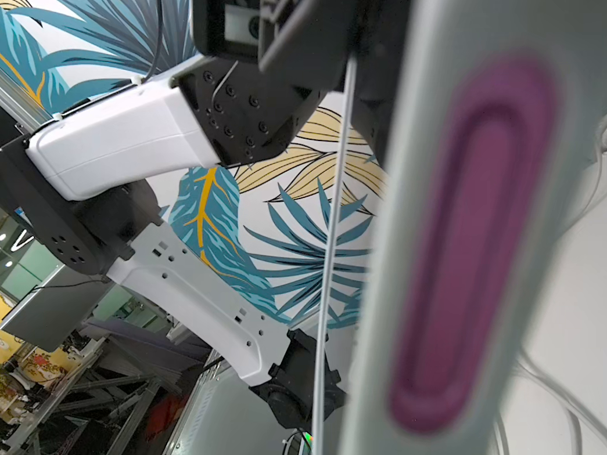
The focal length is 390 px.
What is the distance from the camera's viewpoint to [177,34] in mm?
622

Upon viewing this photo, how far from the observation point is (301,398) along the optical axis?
438mm

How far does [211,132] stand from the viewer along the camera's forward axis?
0.287 m

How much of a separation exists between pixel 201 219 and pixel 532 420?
62.8cm

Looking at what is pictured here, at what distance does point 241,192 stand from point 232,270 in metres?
0.176

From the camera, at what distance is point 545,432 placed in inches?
12.32

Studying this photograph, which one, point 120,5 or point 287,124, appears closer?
point 287,124

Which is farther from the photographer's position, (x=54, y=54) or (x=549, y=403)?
(x=54, y=54)

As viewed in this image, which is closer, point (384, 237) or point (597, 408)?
point (384, 237)

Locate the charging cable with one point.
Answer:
[331, 282]

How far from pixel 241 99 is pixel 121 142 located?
0.112 meters

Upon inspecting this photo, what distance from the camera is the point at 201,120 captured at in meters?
0.285

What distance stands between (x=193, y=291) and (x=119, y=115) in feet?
0.554

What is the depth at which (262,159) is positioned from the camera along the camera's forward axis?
0.288m

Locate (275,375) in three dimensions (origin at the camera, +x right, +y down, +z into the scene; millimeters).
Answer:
(-30, 152, 422)

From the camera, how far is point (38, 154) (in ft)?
1.136

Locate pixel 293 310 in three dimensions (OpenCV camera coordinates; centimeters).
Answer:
(-2.0, 17.1, 84.7)

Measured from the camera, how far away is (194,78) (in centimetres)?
27.3
